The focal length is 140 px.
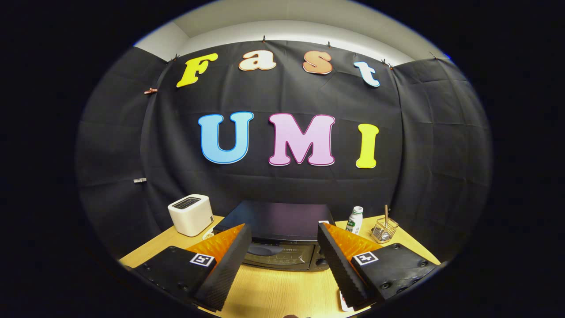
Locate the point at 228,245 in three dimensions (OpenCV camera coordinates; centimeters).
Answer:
(-4.6, 7.4, 9.2)

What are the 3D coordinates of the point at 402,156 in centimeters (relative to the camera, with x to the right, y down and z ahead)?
(87.9, -7.1, 82.7)

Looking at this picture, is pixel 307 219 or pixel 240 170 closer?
pixel 307 219

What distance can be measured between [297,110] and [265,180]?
47.7 cm

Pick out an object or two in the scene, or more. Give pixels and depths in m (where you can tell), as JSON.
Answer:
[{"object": "white toaster", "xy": [190, 214], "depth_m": 0.470}, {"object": "knob", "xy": [321, 263], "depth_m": 0.295}, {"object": "small white bottle", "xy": [355, 220], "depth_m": 0.453}, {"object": "wooden table", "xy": [273, 291]}, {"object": "oven", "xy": [278, 238], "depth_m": 0.301}, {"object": "wire basket", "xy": [384, 230]}]

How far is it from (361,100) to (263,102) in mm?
629

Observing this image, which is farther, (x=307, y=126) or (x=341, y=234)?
(x=307, y=126)

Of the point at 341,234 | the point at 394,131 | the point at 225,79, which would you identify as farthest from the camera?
the point at 394,131

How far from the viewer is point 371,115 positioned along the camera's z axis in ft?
2.57

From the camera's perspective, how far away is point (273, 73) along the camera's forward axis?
28.06 inches

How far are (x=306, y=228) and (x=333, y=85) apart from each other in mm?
910

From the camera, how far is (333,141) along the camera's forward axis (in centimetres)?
77.8

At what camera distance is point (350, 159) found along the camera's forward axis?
2.614 feet

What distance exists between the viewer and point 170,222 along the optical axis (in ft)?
2.15

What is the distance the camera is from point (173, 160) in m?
0.68

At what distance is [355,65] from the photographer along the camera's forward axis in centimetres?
73.5

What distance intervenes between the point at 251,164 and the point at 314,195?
1.321ft

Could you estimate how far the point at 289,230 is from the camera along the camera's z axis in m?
0.34
